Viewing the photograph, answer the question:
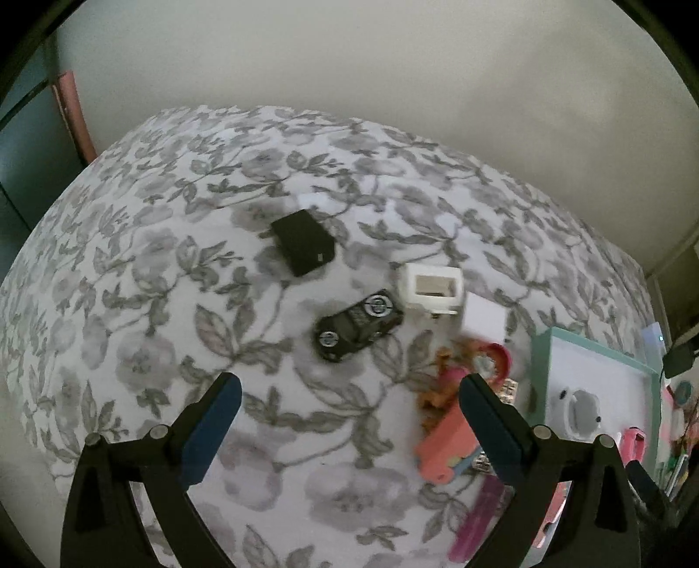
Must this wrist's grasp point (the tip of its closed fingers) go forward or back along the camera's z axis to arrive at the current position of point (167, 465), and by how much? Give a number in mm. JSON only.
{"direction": "back", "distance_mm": 80}

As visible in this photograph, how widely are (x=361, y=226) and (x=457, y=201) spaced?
139 mm

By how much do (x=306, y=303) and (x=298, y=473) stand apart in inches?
5.30

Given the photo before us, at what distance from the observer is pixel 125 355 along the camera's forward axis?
0.180 meters

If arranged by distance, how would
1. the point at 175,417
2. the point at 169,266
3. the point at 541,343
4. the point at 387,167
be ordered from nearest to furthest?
1. the point at 175,417
2. the point at 541,343
3. the point at 169,266
4. the point at 387,167

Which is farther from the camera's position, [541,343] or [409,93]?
[409,93]

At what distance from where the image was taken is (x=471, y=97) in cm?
31.6

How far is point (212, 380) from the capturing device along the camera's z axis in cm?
18.3

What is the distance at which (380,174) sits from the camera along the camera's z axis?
12.29 inches

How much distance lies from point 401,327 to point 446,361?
48 mm

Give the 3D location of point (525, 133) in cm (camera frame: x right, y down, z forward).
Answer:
(30.6, -28.8, 32.1)

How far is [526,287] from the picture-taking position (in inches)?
9.69

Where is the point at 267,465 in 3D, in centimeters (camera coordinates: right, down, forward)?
(-5.7, 11.7, 15.8)

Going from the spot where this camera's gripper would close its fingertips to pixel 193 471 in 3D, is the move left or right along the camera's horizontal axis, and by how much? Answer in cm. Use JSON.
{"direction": "left", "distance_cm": 4.7}

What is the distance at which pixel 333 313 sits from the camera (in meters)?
0.219

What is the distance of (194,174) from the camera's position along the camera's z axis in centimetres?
29.9

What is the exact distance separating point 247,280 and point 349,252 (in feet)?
0.319

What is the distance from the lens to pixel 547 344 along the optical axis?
0.189 meters

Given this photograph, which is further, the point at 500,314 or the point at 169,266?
the point at 169,266

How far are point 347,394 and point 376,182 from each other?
0.796ft

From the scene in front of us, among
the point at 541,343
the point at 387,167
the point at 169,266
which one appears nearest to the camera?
the point at 541,343

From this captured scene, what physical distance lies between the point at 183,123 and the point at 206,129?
0.102 metres

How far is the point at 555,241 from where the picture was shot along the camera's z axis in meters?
0.294

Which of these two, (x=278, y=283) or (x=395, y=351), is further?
(x=278, y=283)

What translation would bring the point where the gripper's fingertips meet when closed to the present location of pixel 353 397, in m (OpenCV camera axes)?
(0.004, 0.036, 0.057)

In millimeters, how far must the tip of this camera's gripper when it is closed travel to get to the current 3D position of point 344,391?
68

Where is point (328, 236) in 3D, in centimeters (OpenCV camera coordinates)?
(-1.7, -5.3, 22.0)
